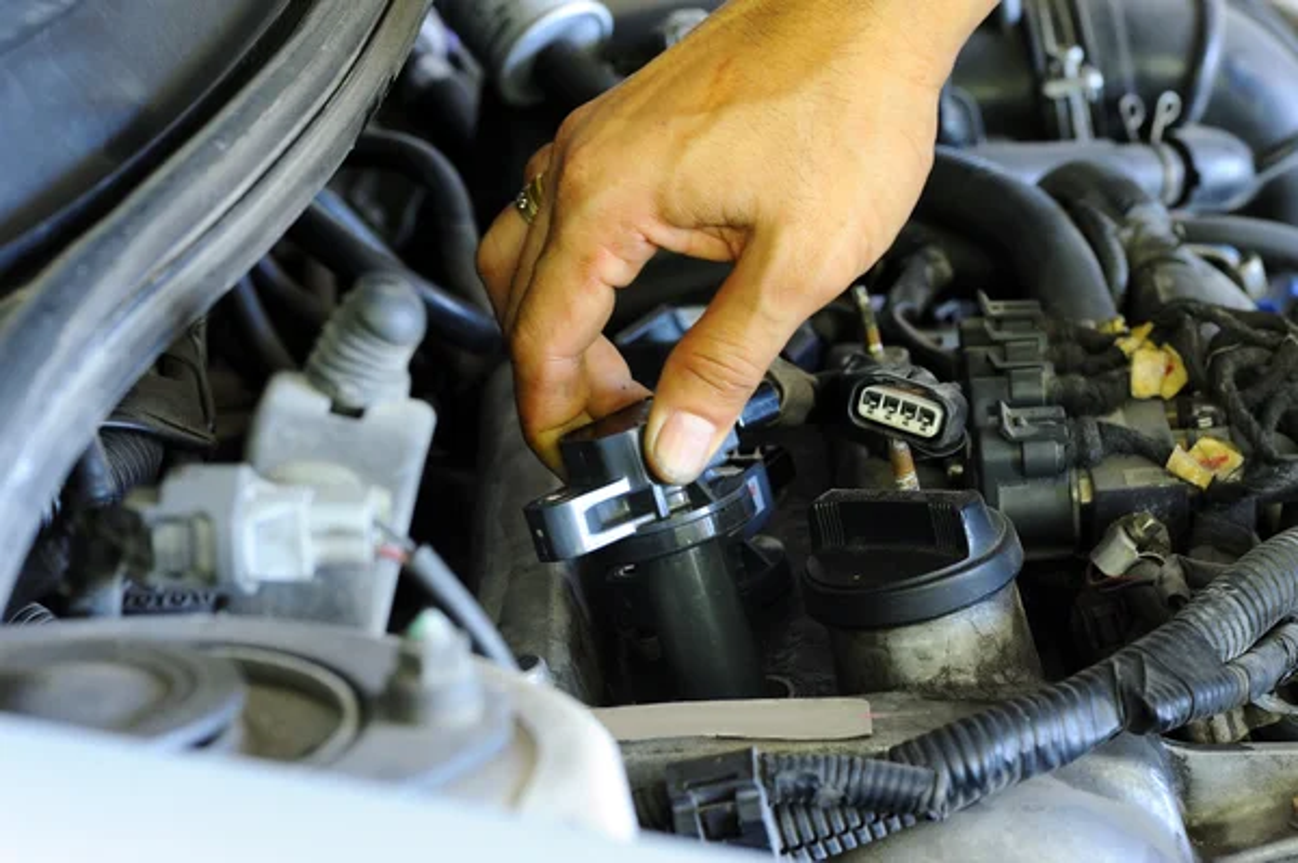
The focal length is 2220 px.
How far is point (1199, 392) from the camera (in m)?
0.73
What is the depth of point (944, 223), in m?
0.94
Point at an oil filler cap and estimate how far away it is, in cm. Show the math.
Position in the image: (905, 556)
Opposite edges: (808, 569), (1022, 546)
Size in pixels = √((1022 - 808)² + (569 - 546)²) = 215 px
Real size ≈ 6.0 cm
Distance = focal length · real size / size in pixels = 2220 · 6.0 / 215 = 62.0 cm
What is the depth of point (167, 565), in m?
0.45
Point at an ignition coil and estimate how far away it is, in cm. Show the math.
Position in the image: (663, 548)
Opposite edges: (580, 429), (760, 695)
Size in pixels = √((760 - 580)² + (695 - 429)²) = 321 px
Real size ≈ 9.3 cm
Distance = focal length · real size / size in pixels = 2220 · 9.3 / 321 = 64.3 cm
